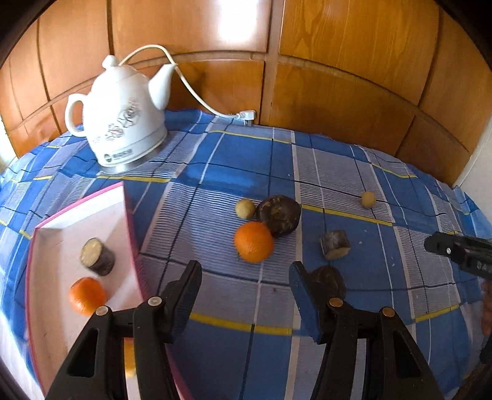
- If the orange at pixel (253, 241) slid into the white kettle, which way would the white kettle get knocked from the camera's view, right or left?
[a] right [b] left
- [b]
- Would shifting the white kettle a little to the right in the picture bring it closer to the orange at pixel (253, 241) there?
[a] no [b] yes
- [b]
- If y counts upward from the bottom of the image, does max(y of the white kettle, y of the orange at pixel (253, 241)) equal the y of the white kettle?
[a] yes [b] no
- [a]
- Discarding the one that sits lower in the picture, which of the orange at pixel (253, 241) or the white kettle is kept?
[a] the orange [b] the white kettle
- [b]
